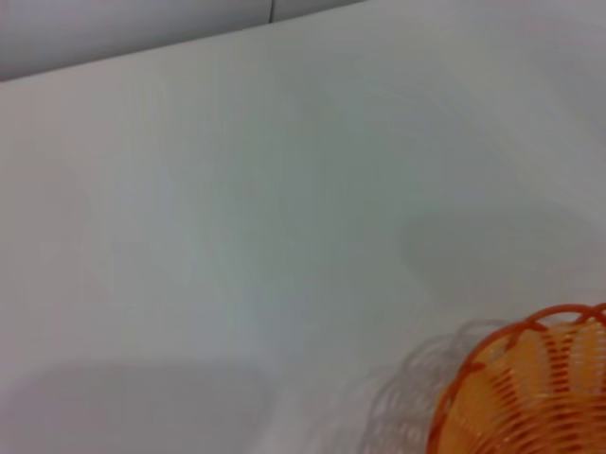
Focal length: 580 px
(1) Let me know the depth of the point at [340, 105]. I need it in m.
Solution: 0.332 m
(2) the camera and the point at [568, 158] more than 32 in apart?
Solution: no
